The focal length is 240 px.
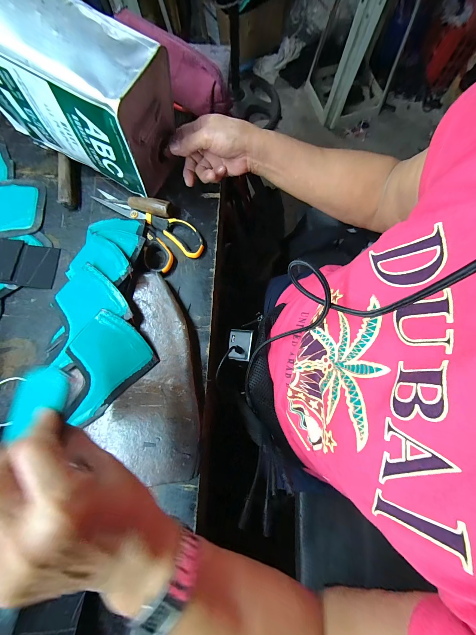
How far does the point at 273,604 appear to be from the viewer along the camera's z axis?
0.199m

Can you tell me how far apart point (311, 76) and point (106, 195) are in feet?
5.063

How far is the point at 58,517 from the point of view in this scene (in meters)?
0.129

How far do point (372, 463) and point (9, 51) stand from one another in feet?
1.659

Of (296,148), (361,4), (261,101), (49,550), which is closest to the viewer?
(49,550)

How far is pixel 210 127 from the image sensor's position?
313mm

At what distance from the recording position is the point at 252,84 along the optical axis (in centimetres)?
129.6

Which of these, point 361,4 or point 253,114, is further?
point 253,114

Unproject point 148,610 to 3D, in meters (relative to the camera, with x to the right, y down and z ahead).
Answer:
(-0.059, 0.192, 0.159)

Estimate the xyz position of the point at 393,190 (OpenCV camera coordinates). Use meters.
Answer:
(0.191, -0.155, 0.297)

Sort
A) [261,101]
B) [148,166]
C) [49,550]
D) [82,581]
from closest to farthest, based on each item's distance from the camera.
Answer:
[49,550], [82,581], [148,166], [261,101]

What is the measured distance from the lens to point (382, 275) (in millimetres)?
201

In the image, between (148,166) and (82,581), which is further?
(148,166)

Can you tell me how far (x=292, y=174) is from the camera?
0.337m

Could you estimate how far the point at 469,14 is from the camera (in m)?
1.052

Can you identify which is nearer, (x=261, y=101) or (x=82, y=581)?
(x=82, y=581)

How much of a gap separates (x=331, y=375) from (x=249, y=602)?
0.193m

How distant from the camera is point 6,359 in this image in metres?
0.342

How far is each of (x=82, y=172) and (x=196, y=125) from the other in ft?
0.695

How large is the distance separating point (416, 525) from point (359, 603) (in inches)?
4.74

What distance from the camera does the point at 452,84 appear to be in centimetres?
123.2

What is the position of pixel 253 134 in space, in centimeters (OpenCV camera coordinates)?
(2.0, -23.4, 30.9)

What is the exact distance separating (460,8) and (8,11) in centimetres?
171.6
